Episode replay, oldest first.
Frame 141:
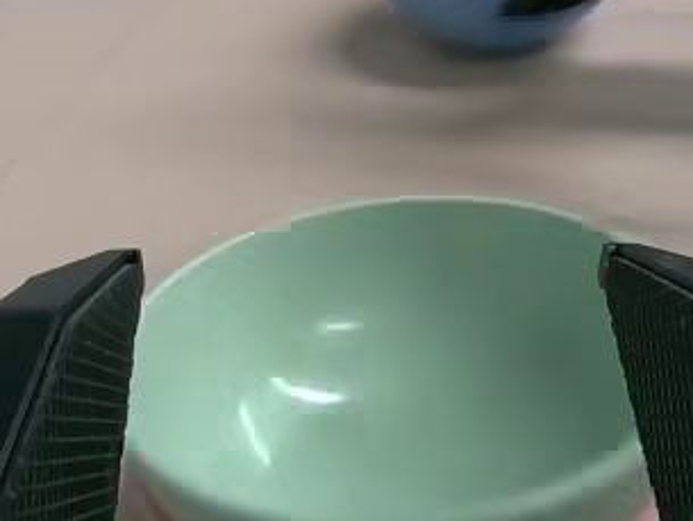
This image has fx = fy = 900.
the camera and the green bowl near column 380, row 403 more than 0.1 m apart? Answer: Yes.
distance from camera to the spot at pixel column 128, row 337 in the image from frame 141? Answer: About 0.097 m.
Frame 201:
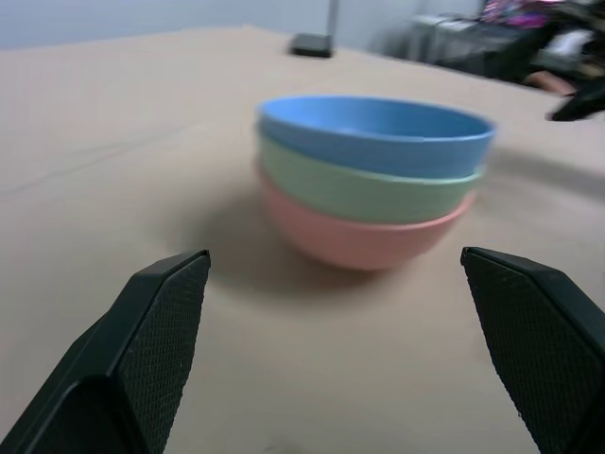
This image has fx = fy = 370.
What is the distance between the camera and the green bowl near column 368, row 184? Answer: About 0.175 m.
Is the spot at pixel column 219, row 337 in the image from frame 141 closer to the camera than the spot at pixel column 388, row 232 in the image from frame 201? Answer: No.
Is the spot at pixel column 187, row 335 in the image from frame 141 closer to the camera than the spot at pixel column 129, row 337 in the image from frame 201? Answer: No.
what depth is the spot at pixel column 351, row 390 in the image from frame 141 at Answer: About 0.257 m.
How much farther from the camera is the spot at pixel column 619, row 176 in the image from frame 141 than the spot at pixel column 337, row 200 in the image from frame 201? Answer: 0.177 m.
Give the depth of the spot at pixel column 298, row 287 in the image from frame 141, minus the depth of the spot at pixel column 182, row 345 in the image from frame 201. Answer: 0.178 m.
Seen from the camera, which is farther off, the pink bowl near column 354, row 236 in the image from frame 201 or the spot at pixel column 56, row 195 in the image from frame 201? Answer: The spot at pixel column 56, row 195 in the image from frame 201.
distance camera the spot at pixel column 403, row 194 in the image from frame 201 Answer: About 0.176 m.
